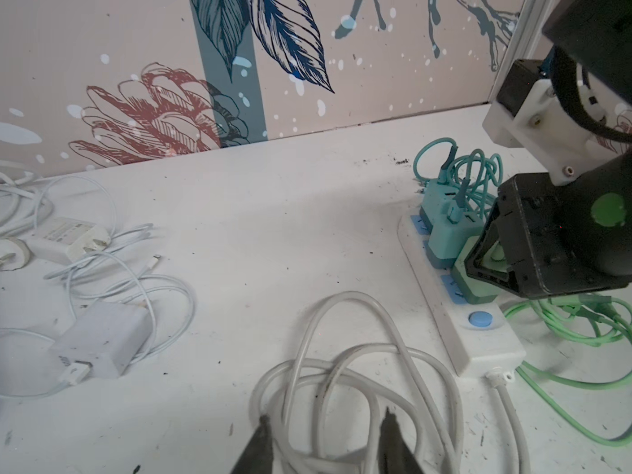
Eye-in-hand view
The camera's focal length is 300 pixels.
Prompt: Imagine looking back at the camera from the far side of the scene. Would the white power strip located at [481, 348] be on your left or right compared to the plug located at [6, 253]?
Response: left

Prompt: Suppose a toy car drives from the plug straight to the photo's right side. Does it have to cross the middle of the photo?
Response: yes

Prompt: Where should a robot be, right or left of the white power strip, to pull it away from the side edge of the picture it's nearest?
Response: left

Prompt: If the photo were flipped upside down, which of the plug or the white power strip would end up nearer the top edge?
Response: the white power strip

